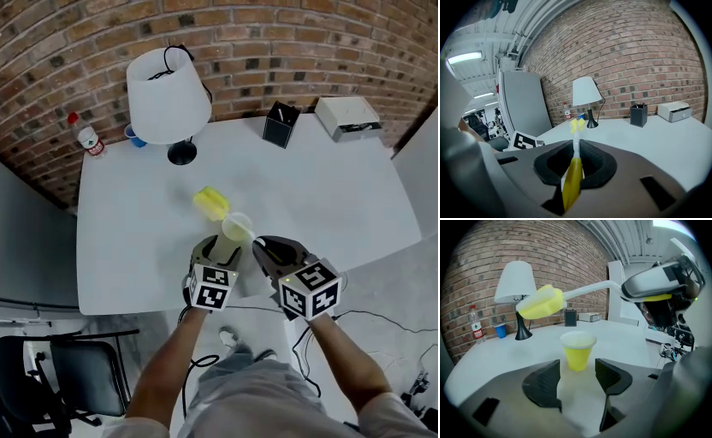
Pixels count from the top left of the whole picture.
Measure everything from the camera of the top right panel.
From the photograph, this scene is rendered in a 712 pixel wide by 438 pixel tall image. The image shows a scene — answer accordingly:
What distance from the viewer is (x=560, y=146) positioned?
7.9 centimetres

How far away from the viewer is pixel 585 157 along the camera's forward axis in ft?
0.269

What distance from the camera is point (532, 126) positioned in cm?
68.2

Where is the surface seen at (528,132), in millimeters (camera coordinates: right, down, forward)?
(-570, 286, 633)

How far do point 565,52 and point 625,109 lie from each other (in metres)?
0.836

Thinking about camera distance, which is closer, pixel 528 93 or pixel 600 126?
pixel 600 126

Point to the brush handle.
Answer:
(572,172)

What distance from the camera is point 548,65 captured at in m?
0.760

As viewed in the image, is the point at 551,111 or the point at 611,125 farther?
the point at 551,111

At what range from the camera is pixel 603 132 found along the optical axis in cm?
37.0

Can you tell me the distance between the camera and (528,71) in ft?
3.695

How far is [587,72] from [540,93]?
2.247 feet

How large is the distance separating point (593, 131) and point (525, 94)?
838 millimetres

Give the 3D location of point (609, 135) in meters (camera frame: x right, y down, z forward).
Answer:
(0.181, 0.154, 0.322)

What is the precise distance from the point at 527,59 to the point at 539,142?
1913 millimetres

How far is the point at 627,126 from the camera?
0.338m

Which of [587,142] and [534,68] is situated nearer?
[587,142]

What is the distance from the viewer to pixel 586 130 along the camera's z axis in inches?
17.56
